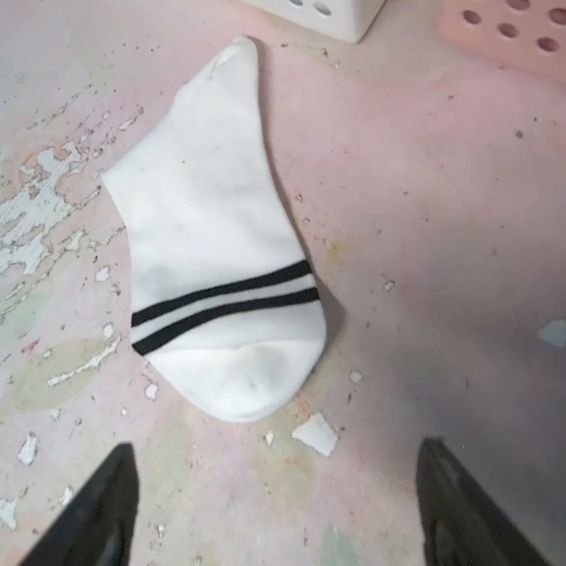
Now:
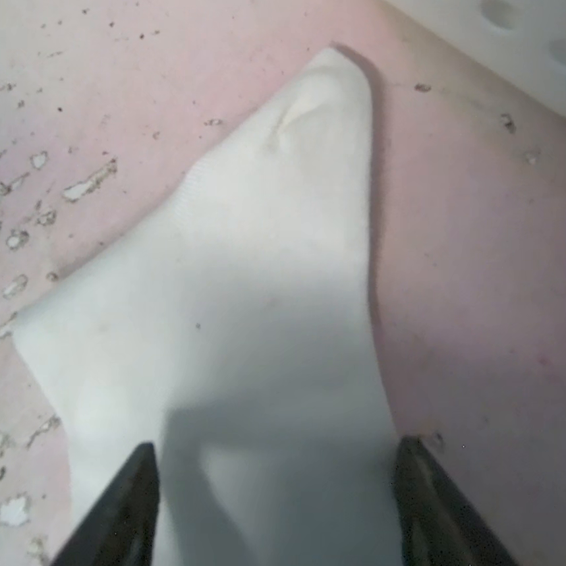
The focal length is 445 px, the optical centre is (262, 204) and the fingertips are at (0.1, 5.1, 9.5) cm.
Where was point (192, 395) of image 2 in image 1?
[182, 195]
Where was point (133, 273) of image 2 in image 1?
[154, 143]
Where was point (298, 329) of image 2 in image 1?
[230, 157]
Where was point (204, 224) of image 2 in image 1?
[184, 116]
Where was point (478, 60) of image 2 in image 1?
[300, 24]
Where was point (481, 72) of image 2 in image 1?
[311, 32]
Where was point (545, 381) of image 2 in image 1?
[348, 160]
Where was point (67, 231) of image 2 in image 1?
[121, 144]
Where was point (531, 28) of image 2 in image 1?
[305, 1]
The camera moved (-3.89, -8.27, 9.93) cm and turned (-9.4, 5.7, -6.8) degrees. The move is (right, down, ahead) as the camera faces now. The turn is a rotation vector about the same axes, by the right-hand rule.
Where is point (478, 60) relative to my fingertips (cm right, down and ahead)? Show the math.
Same point in image 1: (300, 24)
Lens distortion: small
Corrected for the turn = (300, 24) rotated by (9.4, -5.7, 6.8) degrees = (284, -62)
Disparity in x = 284 − 478 = -194 px
Pixels from centre = 284 − 262 = 22 px
Depth = (focal length × move right − pixels from centre × move ahead) / disparity = (445 × (-3.89) − 22 × 9.93) / (-194) = (-1731.05 − 218.46) / (-194) = -1949.51 / (-194) = 10.0 cm
Right of the camera ≈ 4.9 cm
Down from the camera ≈ -3.1 cm
Offset = (right, down, depth) − fingertips = (4.9, -3.1, 10.0) − (0.1, 5.1, 9.5) = (4.8, -8.2, 0.5) cm
Between the fingers? no
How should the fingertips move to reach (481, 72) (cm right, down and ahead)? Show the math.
Same point in image 1: (311, 32)
Lens distortion: small
Corrected for the turn = (311, 32) rotated by (9.4, -5.7, 6.8) degrees = (295, -51)
Disparity in x = 295 − 481 = -186 px
Pixels from centre = 295 − 262 = 33 px
Depth = (focal length × move right − pixels from centre × move ahead) / disparity = (445 × (-3.89) − 33 × 9.93) / (-186) = (-1731.05 − 327.69) / (-186) = -2058.74 / (-186) = 11.1 cm
Right of the camera ≈ 5.5 cm
Down from the camera ≈ -3.1 cm
Offset = (right, down, depth) − fingertips = (5.5, -3.1, 11.1) − (0.1, 5.1, 9.5) = (5.4, -8.2, 1.6) cm
Between the fingers? no
